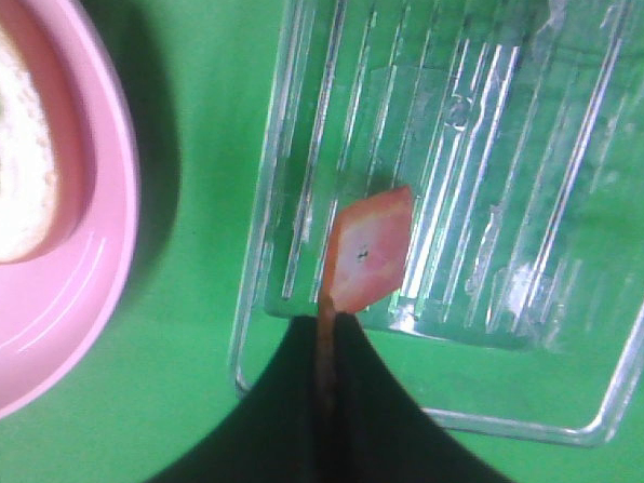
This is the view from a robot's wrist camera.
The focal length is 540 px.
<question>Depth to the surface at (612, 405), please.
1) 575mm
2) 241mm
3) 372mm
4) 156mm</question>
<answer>2</answer>
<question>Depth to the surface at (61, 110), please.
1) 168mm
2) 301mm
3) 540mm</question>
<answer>1</answer>
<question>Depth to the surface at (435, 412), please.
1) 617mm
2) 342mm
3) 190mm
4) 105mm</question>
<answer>3</answer>
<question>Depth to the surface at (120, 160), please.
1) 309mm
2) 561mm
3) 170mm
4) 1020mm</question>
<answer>3</answer>
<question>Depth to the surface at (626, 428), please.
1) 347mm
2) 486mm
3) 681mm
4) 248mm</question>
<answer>4</answer>
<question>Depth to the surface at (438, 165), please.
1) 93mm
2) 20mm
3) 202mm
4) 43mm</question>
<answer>3</answer>
